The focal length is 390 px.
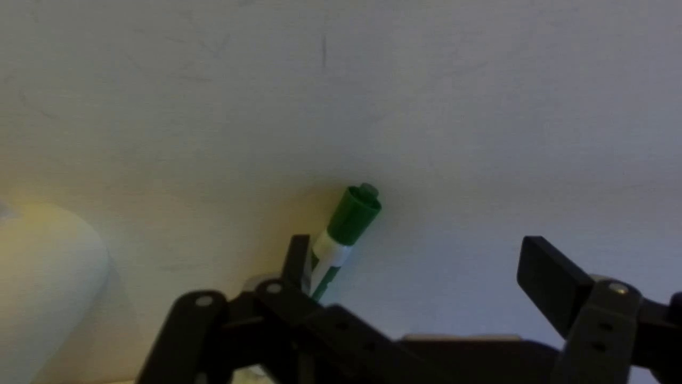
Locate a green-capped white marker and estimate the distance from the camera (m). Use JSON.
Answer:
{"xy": [348, 220], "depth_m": 0.180}

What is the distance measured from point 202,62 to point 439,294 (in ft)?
0.54

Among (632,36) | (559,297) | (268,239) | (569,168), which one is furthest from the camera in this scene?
(268,239)

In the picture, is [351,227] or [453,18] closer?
[453,18]

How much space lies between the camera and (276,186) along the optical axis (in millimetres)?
190

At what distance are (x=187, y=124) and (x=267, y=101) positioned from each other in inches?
1.58

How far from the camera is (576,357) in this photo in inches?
3.10

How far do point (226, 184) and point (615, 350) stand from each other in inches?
6.40

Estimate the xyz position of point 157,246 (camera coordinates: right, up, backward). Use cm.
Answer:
(-9.9, -2.8, -20.9)

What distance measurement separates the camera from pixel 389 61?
0.16 metres

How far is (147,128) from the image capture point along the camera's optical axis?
7.21 inches

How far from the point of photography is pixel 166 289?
0.22 m

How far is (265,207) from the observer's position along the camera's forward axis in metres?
0.20

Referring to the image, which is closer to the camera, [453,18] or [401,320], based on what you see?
[453,18]

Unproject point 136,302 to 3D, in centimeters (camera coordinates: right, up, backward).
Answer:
(-11.8, -6.2, -22.5)

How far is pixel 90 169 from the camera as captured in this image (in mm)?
193

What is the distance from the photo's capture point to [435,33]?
15.9 cm

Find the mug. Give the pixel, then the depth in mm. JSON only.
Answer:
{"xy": [48, 288], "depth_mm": 170}

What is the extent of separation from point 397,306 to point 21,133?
208 mm
